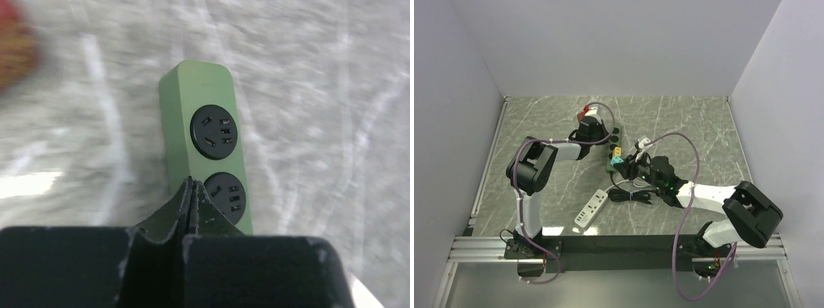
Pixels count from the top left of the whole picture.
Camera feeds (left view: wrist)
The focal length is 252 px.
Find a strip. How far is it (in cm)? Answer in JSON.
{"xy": [193, 96], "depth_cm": 16.2}
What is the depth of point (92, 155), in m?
0.160
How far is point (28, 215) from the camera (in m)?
0.142
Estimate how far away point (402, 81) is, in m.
0.336
